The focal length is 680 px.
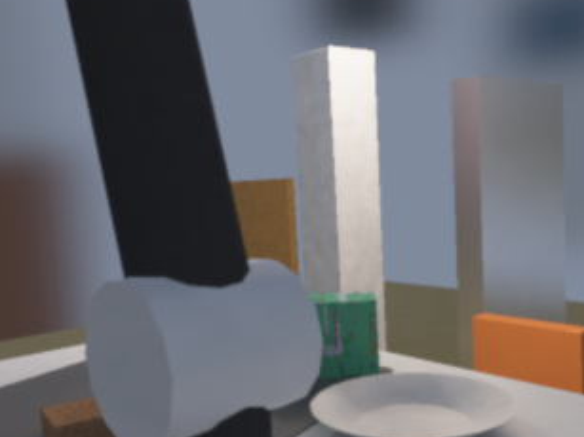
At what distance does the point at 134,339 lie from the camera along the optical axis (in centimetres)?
31.1

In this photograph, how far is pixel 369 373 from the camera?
0.706 meters

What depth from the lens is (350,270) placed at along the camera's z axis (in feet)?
6.861

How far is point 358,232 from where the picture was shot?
2110 mm

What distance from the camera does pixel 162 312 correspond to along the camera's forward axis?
0.300 meters

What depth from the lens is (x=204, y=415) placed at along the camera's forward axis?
1.008ft

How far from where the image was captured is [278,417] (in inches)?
23.70

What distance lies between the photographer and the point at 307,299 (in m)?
0.351

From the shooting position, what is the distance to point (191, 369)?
0.971ft
